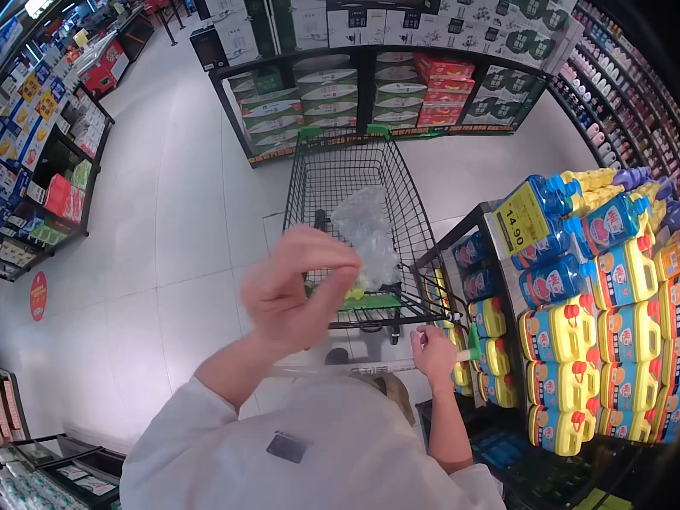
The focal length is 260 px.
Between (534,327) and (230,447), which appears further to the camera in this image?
(534,327)

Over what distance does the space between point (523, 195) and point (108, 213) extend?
2.907 m

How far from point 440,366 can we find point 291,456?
38.3 cm

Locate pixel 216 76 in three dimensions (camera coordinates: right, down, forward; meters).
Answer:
(-0.574, -0.875, 0.942)

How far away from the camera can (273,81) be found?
124.0 cm

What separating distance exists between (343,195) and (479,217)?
62.9 cm

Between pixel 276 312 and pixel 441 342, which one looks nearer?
pixel 276 312

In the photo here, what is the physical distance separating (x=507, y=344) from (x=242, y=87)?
2156 millimetres

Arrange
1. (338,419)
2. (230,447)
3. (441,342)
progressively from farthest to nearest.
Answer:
(441,342)
(338,419)
(230,447)

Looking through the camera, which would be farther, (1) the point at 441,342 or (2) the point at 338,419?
(1) the point at 441,342

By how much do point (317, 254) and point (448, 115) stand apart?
199.5 cm

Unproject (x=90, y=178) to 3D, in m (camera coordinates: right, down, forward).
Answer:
(-2.623, -0.862, 1.722)

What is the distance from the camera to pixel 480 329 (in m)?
0.873

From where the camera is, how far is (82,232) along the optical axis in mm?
1619

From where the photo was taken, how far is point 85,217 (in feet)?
5.400

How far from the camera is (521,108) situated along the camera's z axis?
161.3cm

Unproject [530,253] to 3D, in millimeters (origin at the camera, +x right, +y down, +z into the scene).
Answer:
(530, -7, 579)

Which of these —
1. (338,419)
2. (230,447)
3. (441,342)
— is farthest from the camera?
(441,342)

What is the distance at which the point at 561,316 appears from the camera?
1.467ft

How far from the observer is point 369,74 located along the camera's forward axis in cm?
125.6

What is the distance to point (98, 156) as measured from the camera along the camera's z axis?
1.815 m

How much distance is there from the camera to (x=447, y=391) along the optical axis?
1.443 feet

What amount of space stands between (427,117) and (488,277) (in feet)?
4.329
